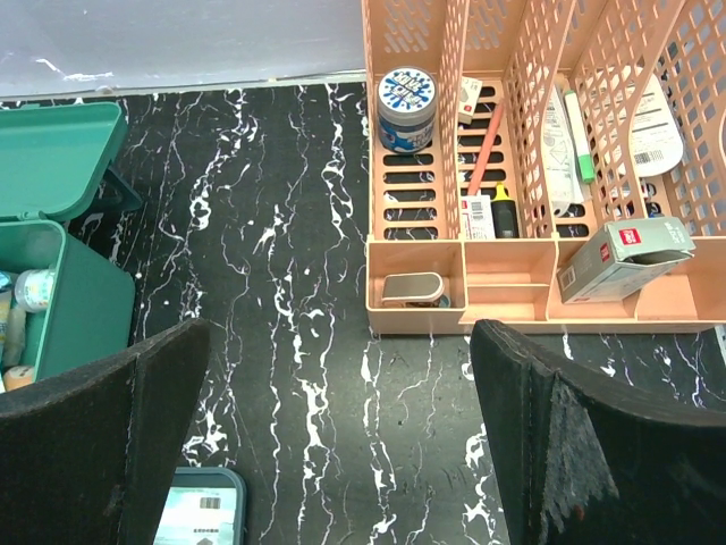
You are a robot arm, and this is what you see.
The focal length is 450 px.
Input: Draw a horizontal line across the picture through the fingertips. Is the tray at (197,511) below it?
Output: yes
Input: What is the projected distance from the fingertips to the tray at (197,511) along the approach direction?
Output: approximately 1.1 cm
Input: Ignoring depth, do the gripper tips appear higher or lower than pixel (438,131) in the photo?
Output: lower
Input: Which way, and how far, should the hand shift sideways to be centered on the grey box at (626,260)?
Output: right by 20.4 cm
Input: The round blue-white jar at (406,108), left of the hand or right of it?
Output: right
